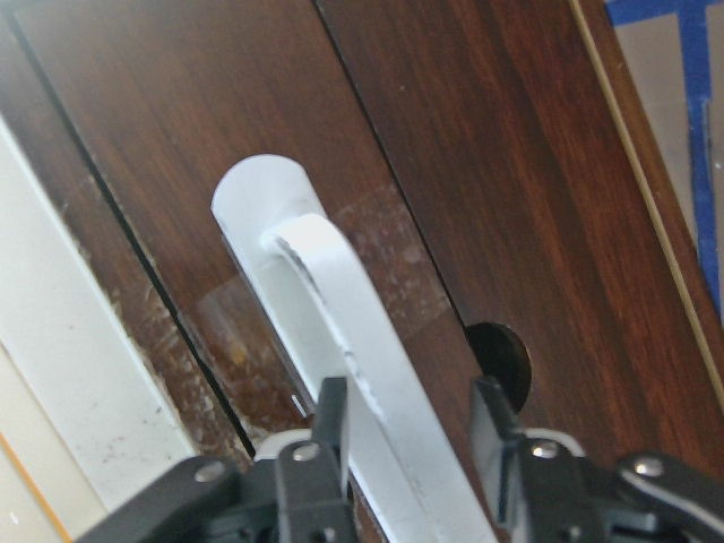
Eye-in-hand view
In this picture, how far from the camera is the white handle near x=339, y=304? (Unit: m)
about 0.133 m
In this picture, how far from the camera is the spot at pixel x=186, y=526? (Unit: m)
about 0.092 m
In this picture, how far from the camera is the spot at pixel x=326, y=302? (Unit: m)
about 0.132 m
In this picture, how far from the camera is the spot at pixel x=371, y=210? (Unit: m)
about 0.170 m
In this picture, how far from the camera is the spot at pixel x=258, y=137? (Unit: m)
about 0.156 m
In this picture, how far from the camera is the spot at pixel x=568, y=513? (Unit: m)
about 0.081 m
